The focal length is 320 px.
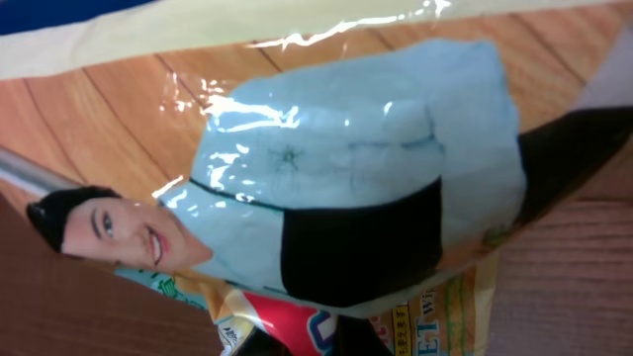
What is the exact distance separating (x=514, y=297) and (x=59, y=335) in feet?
1.18

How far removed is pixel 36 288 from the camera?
319 mm

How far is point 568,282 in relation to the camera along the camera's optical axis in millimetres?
188

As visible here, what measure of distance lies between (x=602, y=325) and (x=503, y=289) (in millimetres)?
47

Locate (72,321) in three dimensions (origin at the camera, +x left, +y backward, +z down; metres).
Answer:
(0.215, -0.283, 0.130)

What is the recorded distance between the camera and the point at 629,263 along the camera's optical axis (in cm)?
18.4

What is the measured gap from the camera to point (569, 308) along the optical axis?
7.13 inches

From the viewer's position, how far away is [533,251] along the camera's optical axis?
0.662ft

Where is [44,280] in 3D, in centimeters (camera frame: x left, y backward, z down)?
(27.3, -32.1, 10.5)

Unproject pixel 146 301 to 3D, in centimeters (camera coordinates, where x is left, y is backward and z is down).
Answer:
(14.1, -27.0, 10.6)

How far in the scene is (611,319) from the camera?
17.3 centimetres

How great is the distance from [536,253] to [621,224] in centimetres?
5.2

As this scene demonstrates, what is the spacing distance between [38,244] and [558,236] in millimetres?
488

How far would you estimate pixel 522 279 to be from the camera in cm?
19.6

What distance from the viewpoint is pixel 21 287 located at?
1.067 ft

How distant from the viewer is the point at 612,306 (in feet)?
0.58

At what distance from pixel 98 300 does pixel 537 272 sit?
1.143ft
